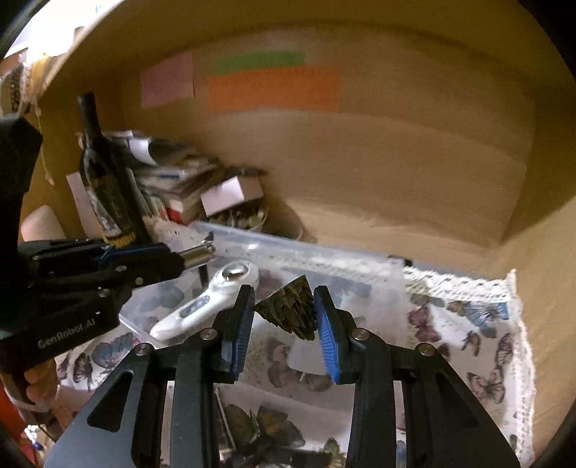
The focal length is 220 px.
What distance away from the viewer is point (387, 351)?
0.218 feet

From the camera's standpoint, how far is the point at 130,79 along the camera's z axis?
0.298 meters

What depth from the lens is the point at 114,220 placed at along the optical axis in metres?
0.258

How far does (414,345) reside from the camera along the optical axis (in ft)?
0.646

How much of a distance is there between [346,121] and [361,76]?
70mm

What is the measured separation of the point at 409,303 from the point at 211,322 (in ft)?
0.803

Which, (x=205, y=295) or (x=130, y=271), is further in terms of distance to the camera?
(x=205, y=295)

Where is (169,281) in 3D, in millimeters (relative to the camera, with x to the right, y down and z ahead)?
(-160, 60, 281)

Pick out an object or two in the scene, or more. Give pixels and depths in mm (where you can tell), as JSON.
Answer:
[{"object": "dark wine bottle", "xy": [104, 180], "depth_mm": 227}, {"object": "bin", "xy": [324, 252], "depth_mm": 303}, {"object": "white handheld magnifier", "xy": [205, 302], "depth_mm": 232}, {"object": "butterfly-print cloth", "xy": [468, 324]}]

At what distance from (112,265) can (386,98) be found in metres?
0.327

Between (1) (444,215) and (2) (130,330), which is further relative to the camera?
(1) (444,215)

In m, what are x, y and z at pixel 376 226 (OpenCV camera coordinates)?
(0.150, -0.020, 0.331)

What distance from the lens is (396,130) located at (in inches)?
9.49

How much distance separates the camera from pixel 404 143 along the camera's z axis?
24.6 centimetres

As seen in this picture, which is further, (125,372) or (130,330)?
(130,330)

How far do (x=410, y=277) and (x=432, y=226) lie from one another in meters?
0.097

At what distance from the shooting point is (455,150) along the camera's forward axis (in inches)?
8.56

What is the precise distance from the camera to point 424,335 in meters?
0.205
